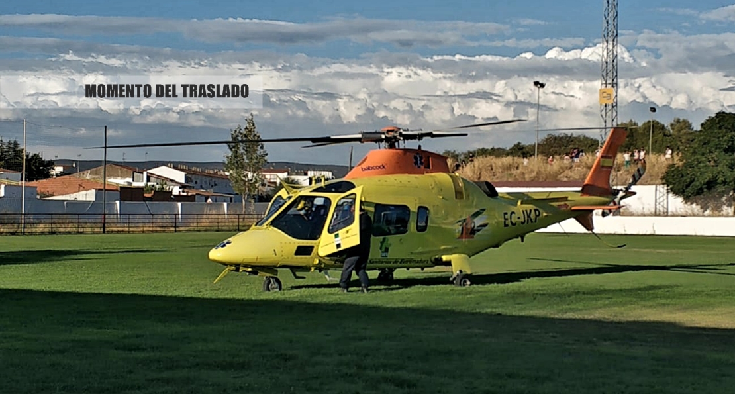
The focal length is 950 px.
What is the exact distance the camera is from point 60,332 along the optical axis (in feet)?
38.7

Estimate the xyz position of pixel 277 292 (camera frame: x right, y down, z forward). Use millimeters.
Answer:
(-1693, 1786, 17703)

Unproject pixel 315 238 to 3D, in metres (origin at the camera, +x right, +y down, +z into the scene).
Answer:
(-0.99, 0.80, 18.05)

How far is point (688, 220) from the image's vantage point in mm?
49781

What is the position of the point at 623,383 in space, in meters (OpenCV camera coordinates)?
(2.38, 1.73, 8.80)

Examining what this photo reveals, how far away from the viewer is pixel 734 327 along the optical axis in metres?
13.2

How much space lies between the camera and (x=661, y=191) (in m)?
62.4

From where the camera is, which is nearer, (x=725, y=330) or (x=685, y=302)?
(x=725, y=330)

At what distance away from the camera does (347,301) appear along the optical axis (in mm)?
16094

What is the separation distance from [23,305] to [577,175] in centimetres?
6907

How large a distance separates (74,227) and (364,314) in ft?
152

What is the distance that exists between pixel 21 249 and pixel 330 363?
2780cm

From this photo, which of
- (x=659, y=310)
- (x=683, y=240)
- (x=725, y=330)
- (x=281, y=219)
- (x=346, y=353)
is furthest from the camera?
(x=683, y=240)

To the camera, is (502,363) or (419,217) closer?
(502,363)

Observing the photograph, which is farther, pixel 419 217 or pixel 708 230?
pixel 708 230

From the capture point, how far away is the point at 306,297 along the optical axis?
16750 mm

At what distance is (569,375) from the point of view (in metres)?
9.15

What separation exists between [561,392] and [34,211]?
5956 centimetres

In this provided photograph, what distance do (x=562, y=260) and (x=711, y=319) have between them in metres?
14.4

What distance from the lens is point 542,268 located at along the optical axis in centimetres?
2511

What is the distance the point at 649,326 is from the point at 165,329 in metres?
6.64

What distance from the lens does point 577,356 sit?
1033 cm

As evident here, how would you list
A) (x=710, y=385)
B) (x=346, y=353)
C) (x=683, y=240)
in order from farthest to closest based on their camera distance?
(x=683, y=240) → (x=346, y=353) → (x=710, y=385)
